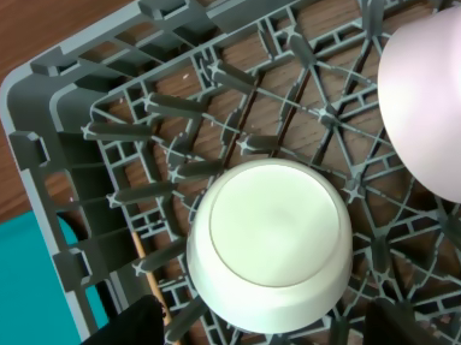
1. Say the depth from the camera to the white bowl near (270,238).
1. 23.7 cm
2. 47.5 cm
1
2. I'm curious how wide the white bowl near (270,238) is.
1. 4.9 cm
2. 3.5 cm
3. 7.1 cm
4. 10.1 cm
4
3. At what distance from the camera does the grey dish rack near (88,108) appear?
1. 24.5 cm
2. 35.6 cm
2
